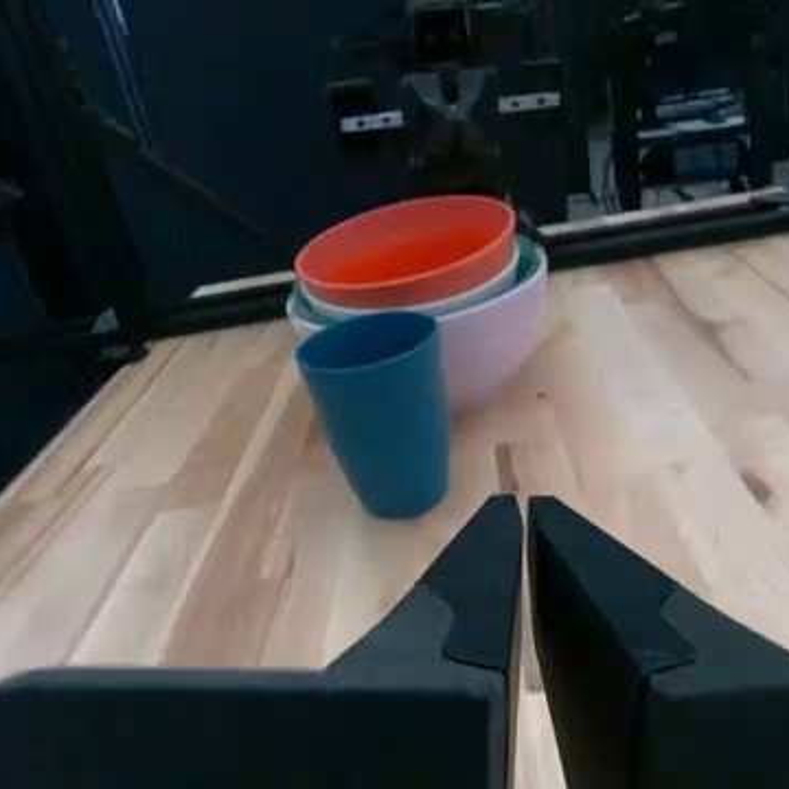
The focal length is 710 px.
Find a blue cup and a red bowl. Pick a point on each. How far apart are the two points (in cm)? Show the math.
Blue cup: pixel (402, 404), depth ≈ 36.5 cm
Red bowl: pixel (417, 250), depth ≈ 54.1 cm
Gap in the image plane ≈ 11.6 cm
Depth gap = 54.1 − 36.5 = 17.6 cm
Distance = √(gap in the image plane² + depth gap²) = √(11.6² + 17.6²) = 21.1 cm
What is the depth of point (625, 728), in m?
0.064
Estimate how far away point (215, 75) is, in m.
1.431
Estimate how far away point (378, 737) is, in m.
0.035
